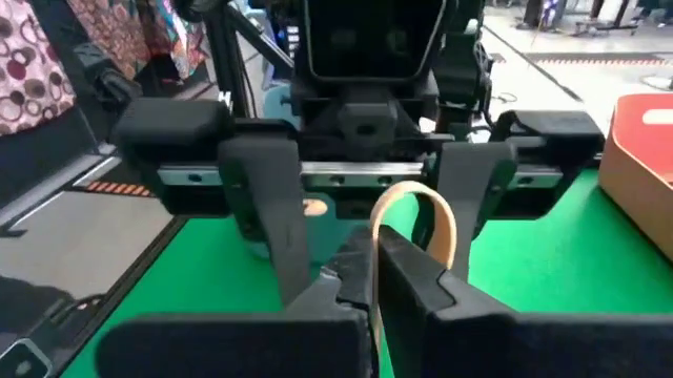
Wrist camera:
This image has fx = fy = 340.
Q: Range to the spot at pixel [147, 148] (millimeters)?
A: 126 millimetres
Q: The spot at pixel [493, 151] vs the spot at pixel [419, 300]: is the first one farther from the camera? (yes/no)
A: Yes
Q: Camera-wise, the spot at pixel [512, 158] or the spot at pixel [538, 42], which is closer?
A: The spot at pixel [512, 158]
